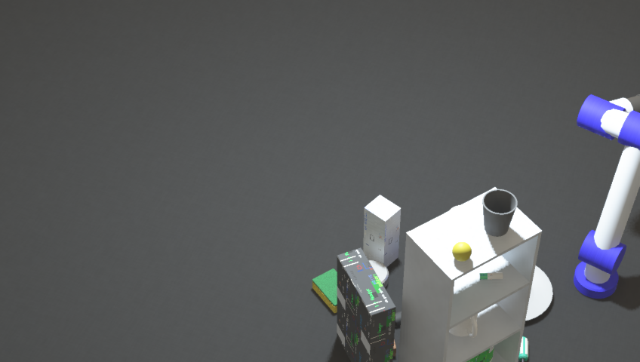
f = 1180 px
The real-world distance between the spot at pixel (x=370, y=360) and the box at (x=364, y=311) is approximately 0.14 m.
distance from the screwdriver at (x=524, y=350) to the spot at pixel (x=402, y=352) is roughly 0.31 m
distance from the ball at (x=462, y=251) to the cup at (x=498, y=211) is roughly 0.15 m
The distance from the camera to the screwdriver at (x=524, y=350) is 2.79 m.
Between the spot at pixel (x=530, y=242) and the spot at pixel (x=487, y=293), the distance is 0.15 m.
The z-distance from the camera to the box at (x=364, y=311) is 2.57 m.
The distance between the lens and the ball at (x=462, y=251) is 2.35 m.
